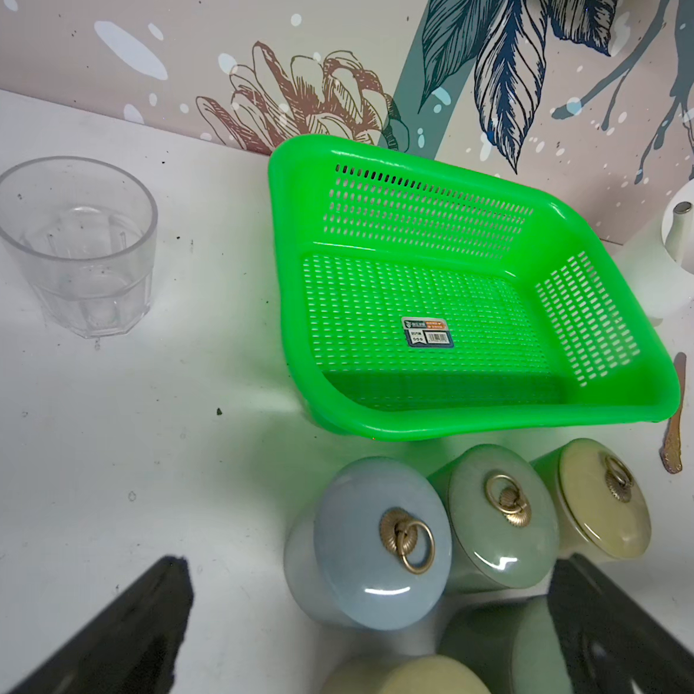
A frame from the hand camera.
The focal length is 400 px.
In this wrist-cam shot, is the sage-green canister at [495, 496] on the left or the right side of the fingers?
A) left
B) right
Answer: B
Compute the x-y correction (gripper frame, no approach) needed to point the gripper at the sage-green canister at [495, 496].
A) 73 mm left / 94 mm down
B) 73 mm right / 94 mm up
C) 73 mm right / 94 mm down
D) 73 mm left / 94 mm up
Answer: C
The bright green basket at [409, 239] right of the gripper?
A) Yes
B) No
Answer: A
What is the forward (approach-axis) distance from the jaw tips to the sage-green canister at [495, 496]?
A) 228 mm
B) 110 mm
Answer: B
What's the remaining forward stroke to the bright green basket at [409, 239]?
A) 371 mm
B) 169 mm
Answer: A
